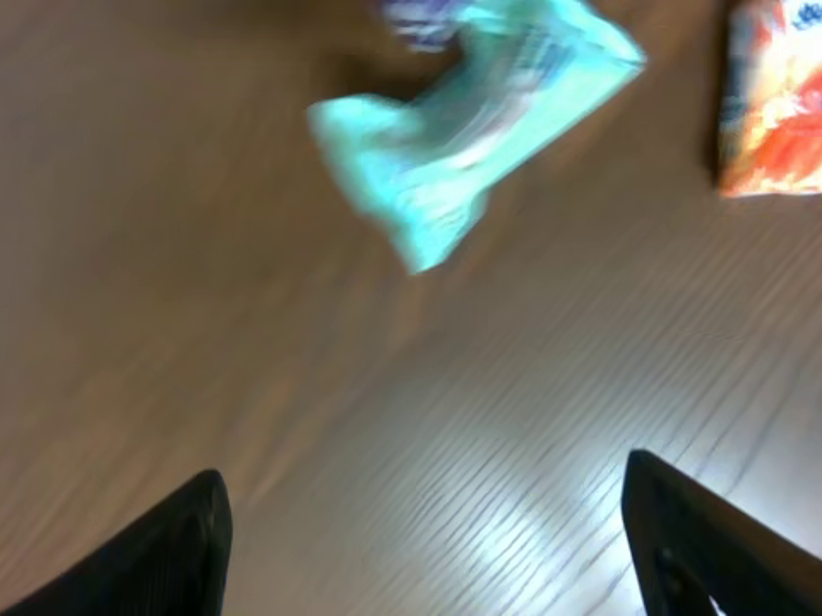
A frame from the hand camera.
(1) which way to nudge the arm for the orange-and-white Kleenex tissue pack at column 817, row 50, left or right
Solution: right
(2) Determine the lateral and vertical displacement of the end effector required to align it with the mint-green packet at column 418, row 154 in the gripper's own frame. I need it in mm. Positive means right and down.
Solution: 2, -37
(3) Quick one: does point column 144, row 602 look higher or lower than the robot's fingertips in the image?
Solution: Lower
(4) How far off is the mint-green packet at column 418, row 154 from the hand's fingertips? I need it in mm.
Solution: 143
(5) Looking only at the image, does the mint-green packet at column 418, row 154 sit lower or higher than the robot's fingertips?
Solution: Higher
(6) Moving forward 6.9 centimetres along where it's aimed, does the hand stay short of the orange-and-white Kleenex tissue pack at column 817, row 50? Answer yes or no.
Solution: Yes
